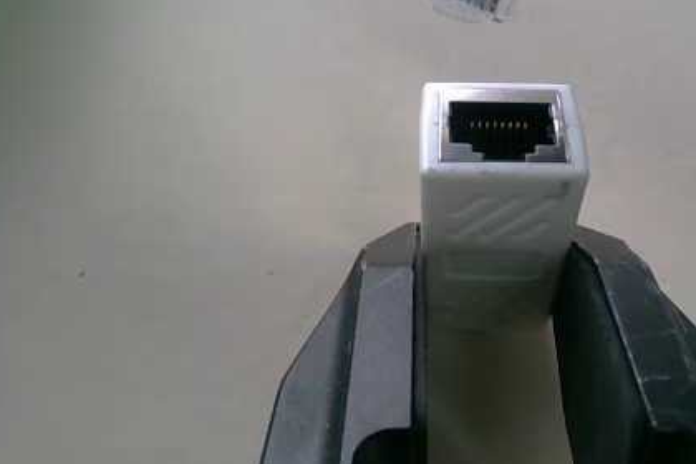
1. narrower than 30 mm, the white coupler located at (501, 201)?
Yep.
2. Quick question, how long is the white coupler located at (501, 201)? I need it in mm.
36 mm.
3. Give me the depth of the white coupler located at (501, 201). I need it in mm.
82 mm.
